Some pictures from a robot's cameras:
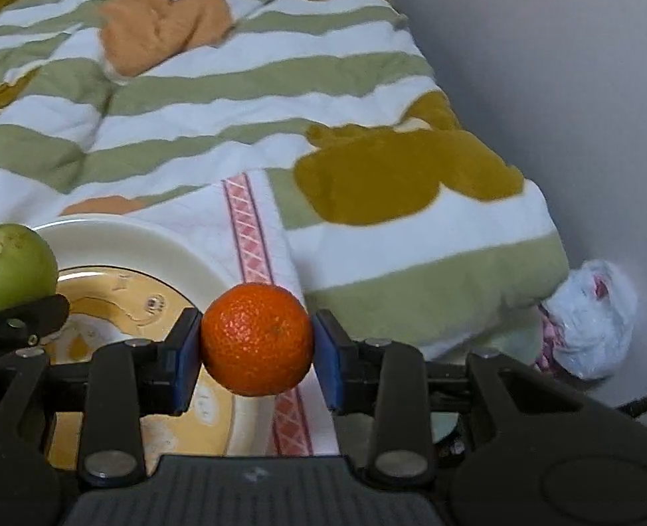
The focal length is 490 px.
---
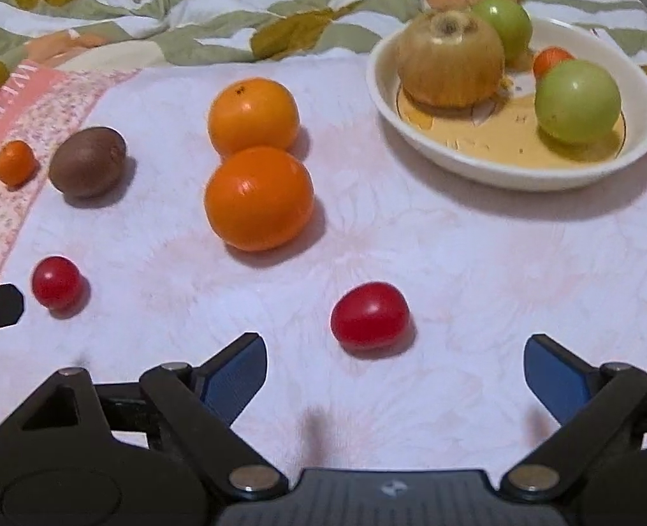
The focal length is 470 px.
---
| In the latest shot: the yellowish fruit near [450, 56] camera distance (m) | 0.262 |
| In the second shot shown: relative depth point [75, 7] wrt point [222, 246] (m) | 0.611 |
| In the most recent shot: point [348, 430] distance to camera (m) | 0.196 |
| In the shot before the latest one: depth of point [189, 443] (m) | 0.227 |
